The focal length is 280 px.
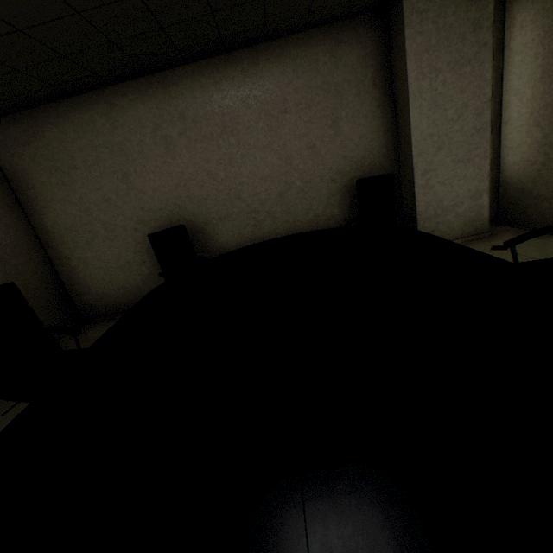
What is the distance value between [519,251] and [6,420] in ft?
18.4

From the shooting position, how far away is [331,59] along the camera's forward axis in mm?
3494

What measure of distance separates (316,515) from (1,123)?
5.43m

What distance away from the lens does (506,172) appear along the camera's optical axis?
3.86 metres

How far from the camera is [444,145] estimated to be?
3494 mm

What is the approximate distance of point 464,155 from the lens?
3537 mm

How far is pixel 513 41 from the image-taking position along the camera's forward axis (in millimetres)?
3332

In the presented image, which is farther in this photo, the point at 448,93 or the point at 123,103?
the point at 123,103

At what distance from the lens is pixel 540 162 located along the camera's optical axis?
3350 millimetres

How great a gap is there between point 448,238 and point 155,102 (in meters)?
4.37

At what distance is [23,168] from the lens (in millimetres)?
3838

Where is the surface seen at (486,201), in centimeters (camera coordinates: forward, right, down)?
(374, 284, -101)

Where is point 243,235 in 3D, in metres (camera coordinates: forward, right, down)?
(4.22, -0.51, -0.63)

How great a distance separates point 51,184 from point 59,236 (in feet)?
2.44

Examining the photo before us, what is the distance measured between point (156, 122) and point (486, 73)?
4.09 meters

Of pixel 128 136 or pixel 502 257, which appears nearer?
pixel 502 257

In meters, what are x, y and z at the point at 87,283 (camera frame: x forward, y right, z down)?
(4.43, -3.02, 0.12)

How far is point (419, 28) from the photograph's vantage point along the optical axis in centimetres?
308

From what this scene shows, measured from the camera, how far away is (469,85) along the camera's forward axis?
3281 mm

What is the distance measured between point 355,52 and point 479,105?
165cm
